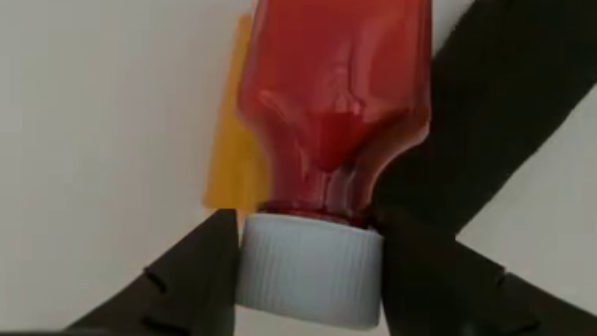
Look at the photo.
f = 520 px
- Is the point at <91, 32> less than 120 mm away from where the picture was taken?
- no
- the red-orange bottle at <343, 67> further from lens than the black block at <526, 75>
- no
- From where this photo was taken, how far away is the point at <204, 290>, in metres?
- 0.069 m
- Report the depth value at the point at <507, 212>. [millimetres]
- 204 mm
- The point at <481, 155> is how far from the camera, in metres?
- 0.176 m
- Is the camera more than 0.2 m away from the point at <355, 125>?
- no
